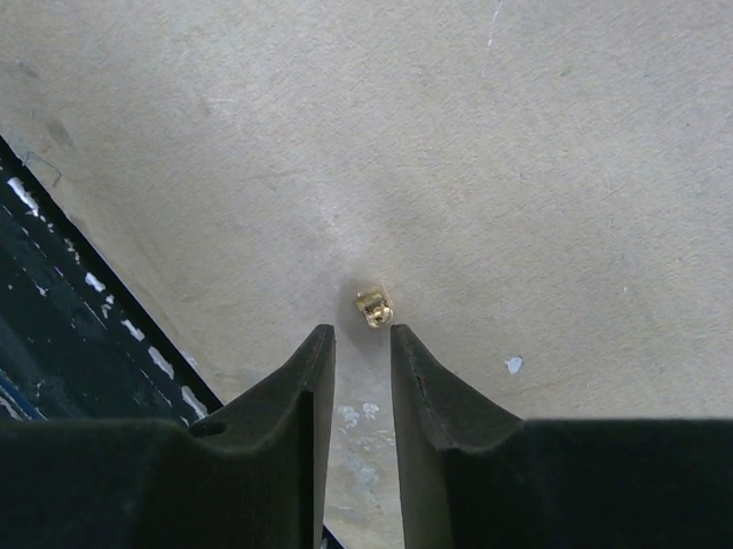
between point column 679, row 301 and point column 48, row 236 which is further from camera point column 48, row 236
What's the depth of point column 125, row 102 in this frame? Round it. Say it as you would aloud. fifteen centimetres
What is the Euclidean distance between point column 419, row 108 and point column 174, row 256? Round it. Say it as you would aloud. nine centimetres
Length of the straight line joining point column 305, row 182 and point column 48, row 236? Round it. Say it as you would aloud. nine centimetres
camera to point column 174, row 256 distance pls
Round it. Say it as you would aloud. seventeen centimetres
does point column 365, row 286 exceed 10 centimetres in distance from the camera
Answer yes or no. yes
